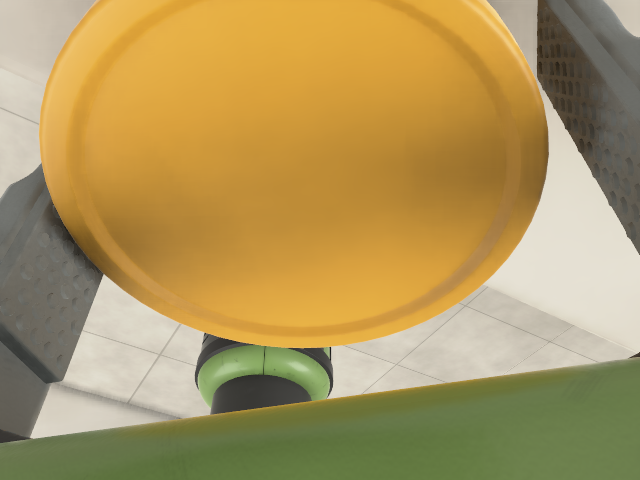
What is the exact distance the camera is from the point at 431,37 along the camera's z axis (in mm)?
84

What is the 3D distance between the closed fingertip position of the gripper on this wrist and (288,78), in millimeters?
54

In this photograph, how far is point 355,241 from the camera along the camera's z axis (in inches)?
4.45

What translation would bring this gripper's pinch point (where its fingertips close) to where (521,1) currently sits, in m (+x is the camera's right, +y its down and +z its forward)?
(0.056, -0.028, 0.016)

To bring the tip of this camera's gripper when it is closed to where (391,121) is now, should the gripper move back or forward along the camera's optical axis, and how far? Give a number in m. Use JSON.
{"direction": "back", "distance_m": 0.047}

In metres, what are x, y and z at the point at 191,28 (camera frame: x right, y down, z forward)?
(-0.019, -0.031, 0.084)

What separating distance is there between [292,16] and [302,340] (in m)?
0.075

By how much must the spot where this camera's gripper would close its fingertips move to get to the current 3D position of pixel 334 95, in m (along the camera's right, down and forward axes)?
(0.003, 0.015, -0.050)

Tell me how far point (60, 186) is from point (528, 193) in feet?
0.276

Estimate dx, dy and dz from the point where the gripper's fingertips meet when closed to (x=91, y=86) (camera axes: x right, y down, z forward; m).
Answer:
(-0.036, 0.014, -0.052)

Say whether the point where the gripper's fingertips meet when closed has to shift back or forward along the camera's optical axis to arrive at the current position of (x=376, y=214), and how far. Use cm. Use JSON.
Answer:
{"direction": "back", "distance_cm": 3.3}

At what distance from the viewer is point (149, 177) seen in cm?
10.2

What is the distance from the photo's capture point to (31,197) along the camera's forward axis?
0.114 metres

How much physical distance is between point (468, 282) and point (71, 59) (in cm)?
8.4

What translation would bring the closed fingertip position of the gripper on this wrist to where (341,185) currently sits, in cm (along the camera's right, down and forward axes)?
(0.4, 2.8, -3.8)

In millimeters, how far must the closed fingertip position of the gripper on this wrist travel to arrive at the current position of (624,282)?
168

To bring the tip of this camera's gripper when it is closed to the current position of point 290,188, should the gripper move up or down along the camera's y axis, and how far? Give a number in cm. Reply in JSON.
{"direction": "down", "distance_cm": 2.8}

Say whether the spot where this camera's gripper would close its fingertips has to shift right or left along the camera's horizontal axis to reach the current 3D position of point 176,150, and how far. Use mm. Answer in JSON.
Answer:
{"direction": "left", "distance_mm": 25}

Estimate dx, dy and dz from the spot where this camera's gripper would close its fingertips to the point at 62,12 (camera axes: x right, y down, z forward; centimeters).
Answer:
(-7.2, -2.6, 1.9)

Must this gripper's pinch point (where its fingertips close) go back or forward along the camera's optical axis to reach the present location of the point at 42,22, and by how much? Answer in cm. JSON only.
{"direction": "forward", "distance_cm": 2.1}
